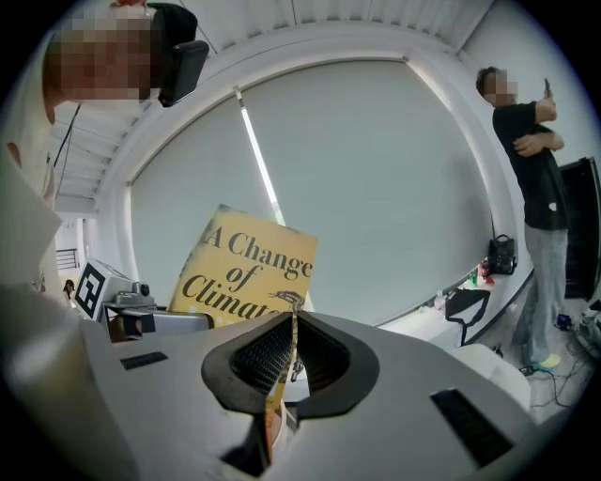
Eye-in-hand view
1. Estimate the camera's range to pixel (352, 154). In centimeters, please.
Approx. 75.4cm.
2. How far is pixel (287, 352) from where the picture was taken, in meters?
Approx. 0.093m.
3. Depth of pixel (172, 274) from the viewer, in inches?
Approx. 36.6in.
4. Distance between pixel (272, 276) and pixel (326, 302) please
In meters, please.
Approx. 0.723m.
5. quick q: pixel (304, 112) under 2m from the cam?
Yes.
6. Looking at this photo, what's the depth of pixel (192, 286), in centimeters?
Approx. 14.3cm.
